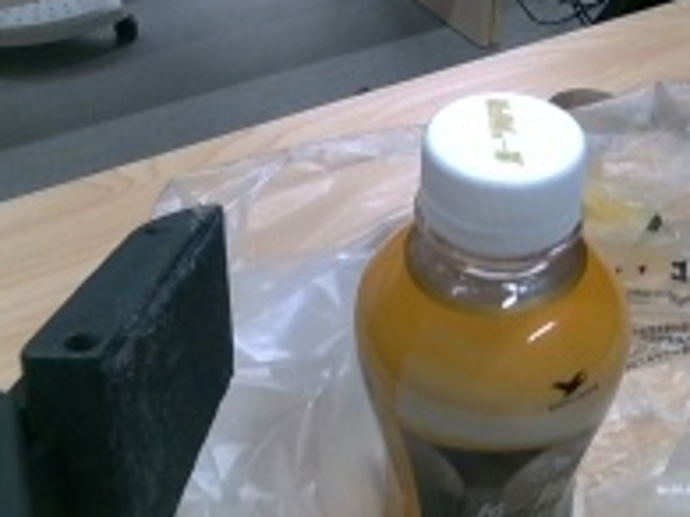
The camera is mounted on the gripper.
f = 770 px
Prompt: What's the depth to the point at (249, 355)? Roughly is fine. Answer in a sentence.
Response: I'd say 0.21 metres.

Prompt: camera to the point at (253, 348) distance pls
Roughly is fine. Answer in a sentence.
Response: I'd estimate 0.22 metres.

Prompt: Tell me the distance from the viewpoint to the point at (199, 26). Roughly is fine. Answer in a sentence.
Response: It's 1.89 metres away.

